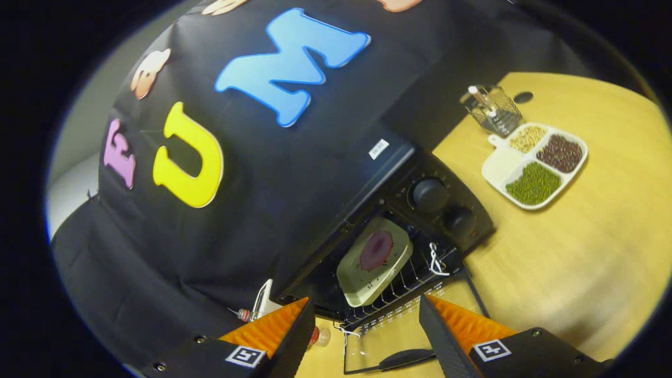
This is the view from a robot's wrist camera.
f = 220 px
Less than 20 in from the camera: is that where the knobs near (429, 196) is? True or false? true
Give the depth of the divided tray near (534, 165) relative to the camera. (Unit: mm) It's about 207 mm away.
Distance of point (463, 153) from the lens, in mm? 403 mm.
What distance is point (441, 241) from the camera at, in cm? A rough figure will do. Depth: 23 cm.
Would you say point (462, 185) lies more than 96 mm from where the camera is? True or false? true
